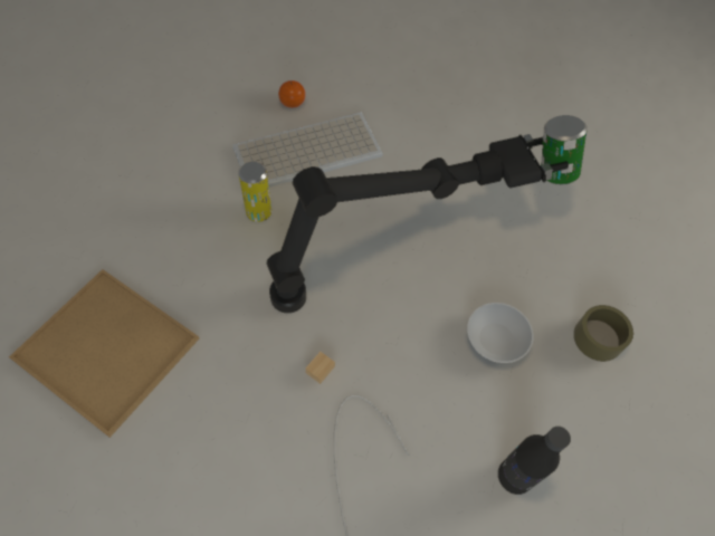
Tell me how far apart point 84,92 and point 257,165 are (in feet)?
1.819

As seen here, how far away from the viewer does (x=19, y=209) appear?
1268mm

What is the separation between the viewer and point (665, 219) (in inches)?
51.97

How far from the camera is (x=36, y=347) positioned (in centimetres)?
111.5

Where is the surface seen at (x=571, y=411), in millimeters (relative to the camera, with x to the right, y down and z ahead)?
(375, 251, 1097)

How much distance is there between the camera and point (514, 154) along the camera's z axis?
1.151 meters

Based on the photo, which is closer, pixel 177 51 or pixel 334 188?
pixel 334 188

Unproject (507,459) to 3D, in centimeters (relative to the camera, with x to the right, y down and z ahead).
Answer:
(23.6, 30.1, 98.4)

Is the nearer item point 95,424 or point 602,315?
point 95,424

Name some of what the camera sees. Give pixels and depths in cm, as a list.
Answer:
- can (564,146): 110.8 cm
- tray (105,351): 111.7 cm

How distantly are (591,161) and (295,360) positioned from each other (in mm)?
796

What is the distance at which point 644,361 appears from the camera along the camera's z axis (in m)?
1.152

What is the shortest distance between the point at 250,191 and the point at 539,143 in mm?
552

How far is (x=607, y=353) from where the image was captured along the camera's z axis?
3.662 ft

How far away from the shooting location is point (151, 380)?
1093mm

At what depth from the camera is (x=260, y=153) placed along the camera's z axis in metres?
1.346

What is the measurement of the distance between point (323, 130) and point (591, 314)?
68.3 cm
